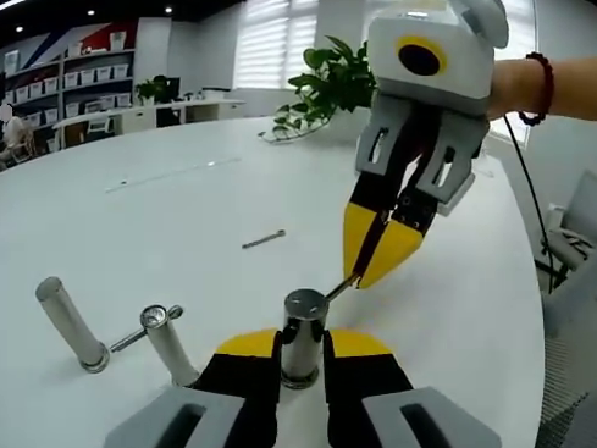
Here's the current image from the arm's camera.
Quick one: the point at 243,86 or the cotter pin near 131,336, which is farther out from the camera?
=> point at 243,86
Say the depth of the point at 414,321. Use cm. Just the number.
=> 18.0
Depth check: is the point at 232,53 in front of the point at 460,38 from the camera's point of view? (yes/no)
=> No.
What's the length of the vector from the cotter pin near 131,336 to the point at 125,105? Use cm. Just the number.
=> 551.2
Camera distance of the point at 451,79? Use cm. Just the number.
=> 10.1
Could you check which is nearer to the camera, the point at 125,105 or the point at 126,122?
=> point at 126,122
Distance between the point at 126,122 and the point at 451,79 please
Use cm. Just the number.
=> 306.7
